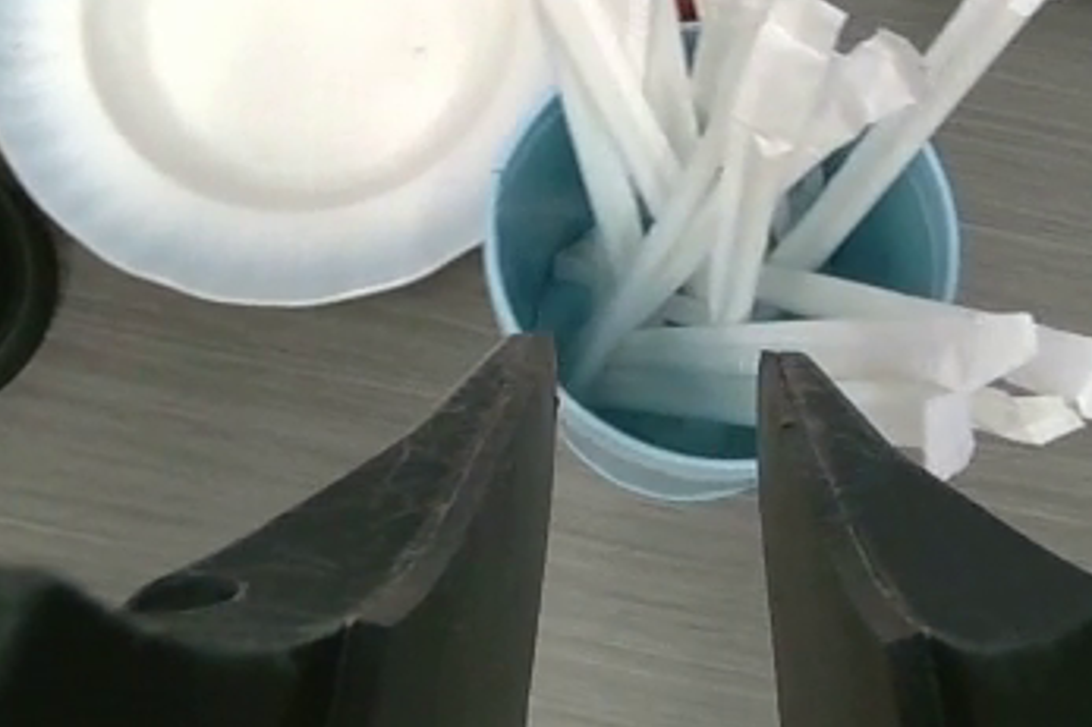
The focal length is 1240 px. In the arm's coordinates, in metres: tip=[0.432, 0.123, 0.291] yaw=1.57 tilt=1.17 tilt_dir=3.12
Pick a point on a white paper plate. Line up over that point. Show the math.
White paper plate: at (265, 64)
Where the gripper would land: (633, 529)
Offset right in the picture ≈ -0.129 m
Offset up in the picture ≈ 0.155 m
Picture right, in the arm's axes = (cos(yaw), sin(yaw)) = (cos(1.57), sin(1.57)) = (0.001, 1.000)
Picture up, in the arm's axes = (-sin(yaw), cos(yaw)) = (-1.000, 0.001)
Move = offset right * picture right + offset up * picture up = -0.129 * (0.001, 1.000) + 0.155 * (-1.000, 0.001) = (-0.155, -0.129) m
Target = tip + move = (0.432, 0.123) + (-0.155, -0.129) = (0.277, -0.006) m
Distance to move = sqrt((-0.155)^2 + (-0.129)^2) = 0.202 m
Lined up already (within 0.02 m)? 0.202 >= 0.02, so no
